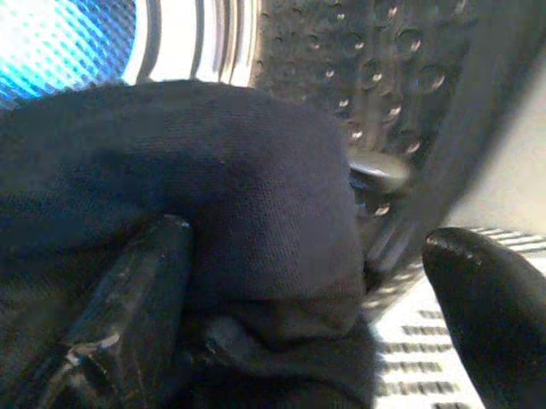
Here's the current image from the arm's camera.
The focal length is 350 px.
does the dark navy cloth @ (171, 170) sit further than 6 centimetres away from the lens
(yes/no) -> Yes.
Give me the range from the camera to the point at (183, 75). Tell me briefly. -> I'd estimate 51.3 centimetres.
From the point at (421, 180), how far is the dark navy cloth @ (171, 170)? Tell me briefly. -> I'd say 22.2 centimetres.
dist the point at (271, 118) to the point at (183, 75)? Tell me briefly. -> The distance is about 47.9 centimetres.
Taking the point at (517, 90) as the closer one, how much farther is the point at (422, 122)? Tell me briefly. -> My estimate is 6.5 centimetres.
